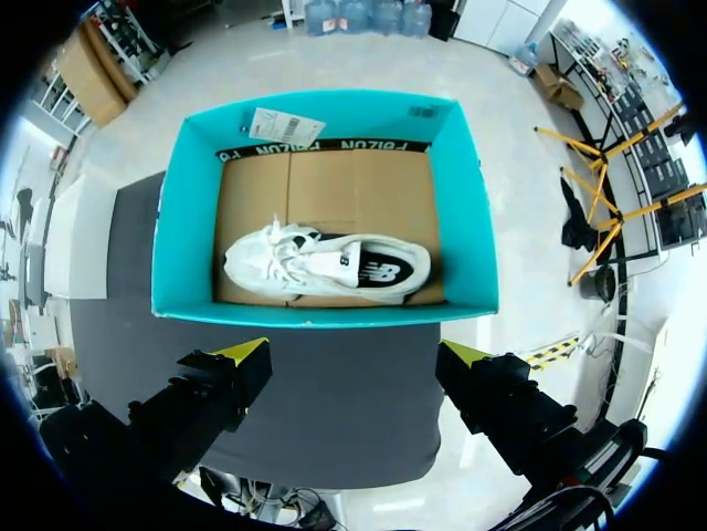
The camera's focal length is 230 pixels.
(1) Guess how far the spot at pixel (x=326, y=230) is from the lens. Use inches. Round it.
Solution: That's 15 in.
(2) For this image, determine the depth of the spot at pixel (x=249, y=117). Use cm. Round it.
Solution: It's roughly 27 cm from the lens.
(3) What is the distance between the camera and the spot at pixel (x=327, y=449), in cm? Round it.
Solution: 33 cm.
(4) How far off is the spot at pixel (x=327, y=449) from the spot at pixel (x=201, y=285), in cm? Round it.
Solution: Around 37 cm, point to point.
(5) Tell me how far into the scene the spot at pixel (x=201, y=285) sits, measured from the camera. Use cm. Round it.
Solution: 32 cm, roughly.
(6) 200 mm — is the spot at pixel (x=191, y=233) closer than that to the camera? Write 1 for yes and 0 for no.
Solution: 0
